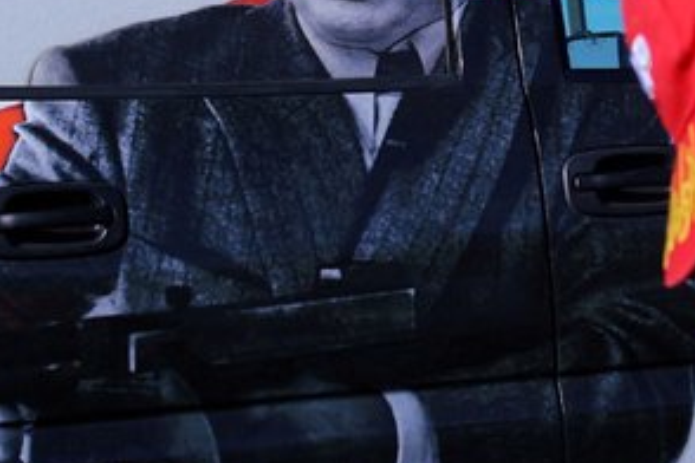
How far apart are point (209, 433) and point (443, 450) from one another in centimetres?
39

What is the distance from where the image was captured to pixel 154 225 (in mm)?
3017

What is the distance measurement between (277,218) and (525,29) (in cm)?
57

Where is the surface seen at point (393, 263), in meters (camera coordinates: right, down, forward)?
(0.07, 0.05, 3.09)

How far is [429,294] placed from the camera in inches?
122

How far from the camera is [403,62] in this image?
322 centimetres

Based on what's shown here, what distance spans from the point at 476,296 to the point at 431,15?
1.63 ft

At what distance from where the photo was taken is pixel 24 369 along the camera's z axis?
9.67 feet

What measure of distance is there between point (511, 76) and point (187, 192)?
0.61 m

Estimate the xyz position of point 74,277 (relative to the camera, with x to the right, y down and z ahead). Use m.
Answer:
(-0.42, 0.07, 2.97)

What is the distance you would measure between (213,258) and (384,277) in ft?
0.92

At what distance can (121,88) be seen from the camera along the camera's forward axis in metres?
3.08

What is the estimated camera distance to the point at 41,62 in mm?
3082

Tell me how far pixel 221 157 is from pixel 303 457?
50 centimetres

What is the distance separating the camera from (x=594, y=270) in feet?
10.5

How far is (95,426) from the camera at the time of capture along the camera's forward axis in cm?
297

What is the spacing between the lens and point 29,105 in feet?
9.97

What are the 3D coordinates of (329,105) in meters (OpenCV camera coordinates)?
(-0.03, -0.21, 3.15)
